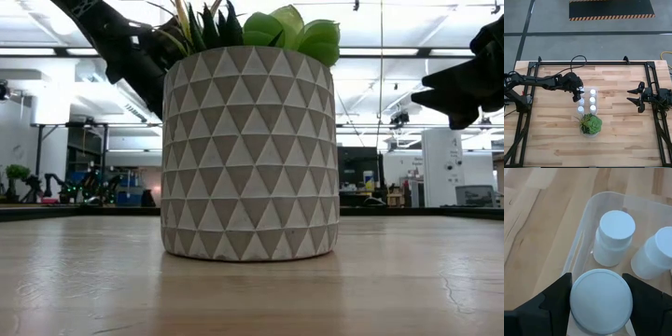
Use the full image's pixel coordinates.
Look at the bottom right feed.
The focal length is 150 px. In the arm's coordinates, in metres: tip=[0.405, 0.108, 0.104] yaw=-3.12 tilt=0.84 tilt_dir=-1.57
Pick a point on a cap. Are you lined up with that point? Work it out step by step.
Cap: at (594, 285)
Going straight down, the gripper lands at: (597, 279)
Gap right in the picture ≈ -0.004 m
Gap up in the picture ≈ -0.009 m
Picture right, in the arm's axes = (cos(yaw), sin(yaw)) = (cos(-3.12), sin(-3.12)) = (-1.000, -0.022)
Picture up, in the arm's axes = (-sin(yaw), cos(yaw)) = (0.022, -1.000)
Move = gap right * picture right + gap up * picture up = -0.004 * (-1.000, -0.022) + (-0.009) * (0.022, -1.000) = (0.004, 0.009) m
New position = tip + move = (0.405, 0.108) + (0.004, 0.009) = (0.409, 0.117) m
Length of the move = sqrt(0.004^2 + 0.009^2) = 0.010 m
Lined up (within 0.02 m)? 0.010 < 0.02, so yes
